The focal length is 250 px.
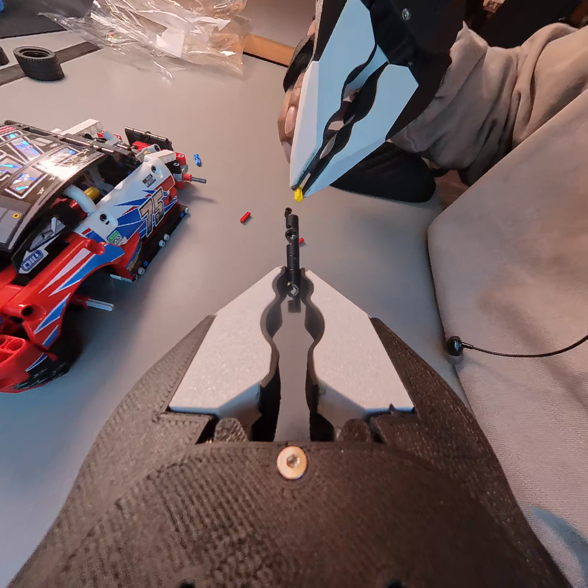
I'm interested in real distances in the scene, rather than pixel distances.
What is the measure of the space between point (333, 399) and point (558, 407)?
0.175 meters

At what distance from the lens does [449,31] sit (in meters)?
0.154

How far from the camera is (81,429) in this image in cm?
13.7

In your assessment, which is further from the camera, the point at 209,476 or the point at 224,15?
the point at 224,15

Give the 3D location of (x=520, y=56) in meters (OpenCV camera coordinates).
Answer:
(0.250, -0.262, 0.272)

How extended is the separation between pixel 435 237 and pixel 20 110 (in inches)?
19.28

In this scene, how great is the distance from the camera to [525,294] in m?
0.182

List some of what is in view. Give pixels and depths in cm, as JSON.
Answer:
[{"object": "small yellow pin", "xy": [298, 194], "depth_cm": 15.0}, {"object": "black tyre", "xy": [39, 63], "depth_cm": 31.3}, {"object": "lego car", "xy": [76, 232], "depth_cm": 15.1}]

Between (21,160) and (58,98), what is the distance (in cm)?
27.5

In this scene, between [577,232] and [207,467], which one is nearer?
[207,467]

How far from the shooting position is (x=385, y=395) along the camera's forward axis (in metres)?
0.068

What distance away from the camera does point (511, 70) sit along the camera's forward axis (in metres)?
0.269

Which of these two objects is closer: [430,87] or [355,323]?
[355,323]

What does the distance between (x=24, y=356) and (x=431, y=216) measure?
39.7 centimetres

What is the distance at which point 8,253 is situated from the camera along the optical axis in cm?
12.8

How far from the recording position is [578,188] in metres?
0.175

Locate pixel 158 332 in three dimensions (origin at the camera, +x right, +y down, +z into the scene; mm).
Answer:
(-96, 27, 174)

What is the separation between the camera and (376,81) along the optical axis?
0.149 m
